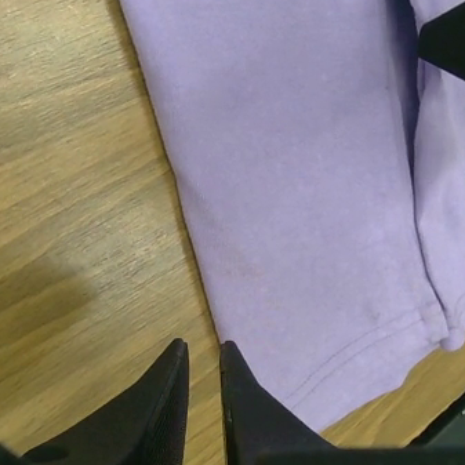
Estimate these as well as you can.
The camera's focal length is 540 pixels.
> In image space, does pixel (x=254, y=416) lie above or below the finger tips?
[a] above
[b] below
[b]
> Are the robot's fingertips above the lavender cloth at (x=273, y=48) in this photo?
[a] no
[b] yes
[a]
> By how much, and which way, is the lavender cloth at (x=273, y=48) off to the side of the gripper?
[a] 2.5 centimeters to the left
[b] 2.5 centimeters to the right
[b]
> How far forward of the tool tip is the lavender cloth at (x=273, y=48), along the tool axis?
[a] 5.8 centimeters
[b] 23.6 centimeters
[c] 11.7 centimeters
[c]
